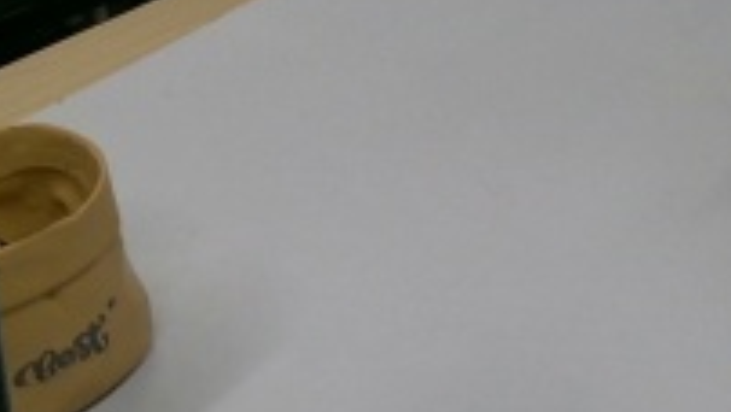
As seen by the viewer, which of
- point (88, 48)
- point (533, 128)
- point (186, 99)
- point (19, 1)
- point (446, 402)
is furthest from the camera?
point (19, 1)

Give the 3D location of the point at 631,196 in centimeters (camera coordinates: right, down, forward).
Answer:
(11.6, -0.3, 35.0)

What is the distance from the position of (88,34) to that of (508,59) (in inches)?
11.15

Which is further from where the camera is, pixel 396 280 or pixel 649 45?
pixel 649 45

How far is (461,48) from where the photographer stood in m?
0.459

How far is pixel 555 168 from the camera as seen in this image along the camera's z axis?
1.208 feet

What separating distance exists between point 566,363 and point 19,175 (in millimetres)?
202

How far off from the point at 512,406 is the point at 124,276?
0.447ft

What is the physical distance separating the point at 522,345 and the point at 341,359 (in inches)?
2.58

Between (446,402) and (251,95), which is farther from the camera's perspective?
(251,95)

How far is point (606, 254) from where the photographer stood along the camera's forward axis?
32.0 centimetres

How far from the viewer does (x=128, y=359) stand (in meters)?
0.266

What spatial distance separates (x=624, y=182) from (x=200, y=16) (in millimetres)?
321

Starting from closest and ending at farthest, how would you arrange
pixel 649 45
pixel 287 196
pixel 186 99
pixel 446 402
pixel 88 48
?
pixel 446 402
pixel 287 196
pixel 186 99
pixel 649 45
pixel 88 48

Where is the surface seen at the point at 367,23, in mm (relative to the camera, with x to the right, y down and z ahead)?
(1, -109, 485)

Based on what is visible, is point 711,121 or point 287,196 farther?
point 711,121

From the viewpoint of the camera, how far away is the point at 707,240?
0.328 metres

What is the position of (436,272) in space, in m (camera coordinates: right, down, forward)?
(0.028, 0.027, 0.314)

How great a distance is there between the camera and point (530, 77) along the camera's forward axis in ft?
1.422

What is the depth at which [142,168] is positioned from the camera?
1.224 feet

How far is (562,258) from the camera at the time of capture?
1.048ft

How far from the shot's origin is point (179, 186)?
361 mm

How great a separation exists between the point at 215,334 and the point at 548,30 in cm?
29.0
